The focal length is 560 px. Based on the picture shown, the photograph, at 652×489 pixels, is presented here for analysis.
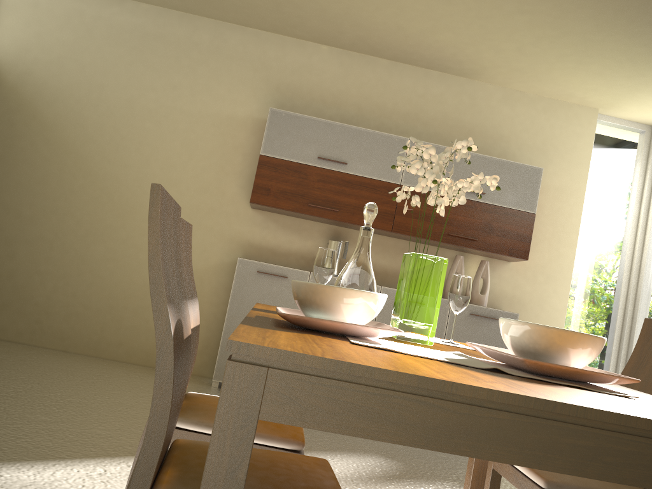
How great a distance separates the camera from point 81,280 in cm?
462

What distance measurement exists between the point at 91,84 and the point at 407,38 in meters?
2.65

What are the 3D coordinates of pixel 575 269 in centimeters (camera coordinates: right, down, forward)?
(227, 23, 514)

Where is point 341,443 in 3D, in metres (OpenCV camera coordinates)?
(0.10, 1.21, 3.44)

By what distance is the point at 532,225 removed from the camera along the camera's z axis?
465cm

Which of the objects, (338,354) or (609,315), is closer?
(338,354)

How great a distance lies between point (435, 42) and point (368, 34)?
0.54 m

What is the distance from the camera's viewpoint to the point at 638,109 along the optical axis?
16.4 ft

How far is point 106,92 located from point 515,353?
441 cm

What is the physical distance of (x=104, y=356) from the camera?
4.60m

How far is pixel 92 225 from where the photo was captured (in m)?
4.66

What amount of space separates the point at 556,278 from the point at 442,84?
199 cm

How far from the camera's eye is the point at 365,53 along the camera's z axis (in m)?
4.94

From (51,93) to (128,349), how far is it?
7.28ft

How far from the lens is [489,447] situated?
819mm

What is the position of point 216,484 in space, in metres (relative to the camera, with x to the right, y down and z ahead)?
(-0.15, 0.33, 0.78)

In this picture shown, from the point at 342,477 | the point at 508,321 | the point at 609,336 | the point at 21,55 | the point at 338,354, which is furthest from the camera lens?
the point at 609,336

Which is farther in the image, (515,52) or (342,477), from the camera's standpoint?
(515,52)

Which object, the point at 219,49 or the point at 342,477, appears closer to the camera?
the point at 342,477

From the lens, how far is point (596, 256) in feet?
17.0

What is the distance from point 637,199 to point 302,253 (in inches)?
124

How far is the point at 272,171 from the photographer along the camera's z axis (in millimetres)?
4482

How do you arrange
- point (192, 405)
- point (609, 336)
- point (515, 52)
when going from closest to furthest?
point (192, 405), point (515, 52), point (609, 336)
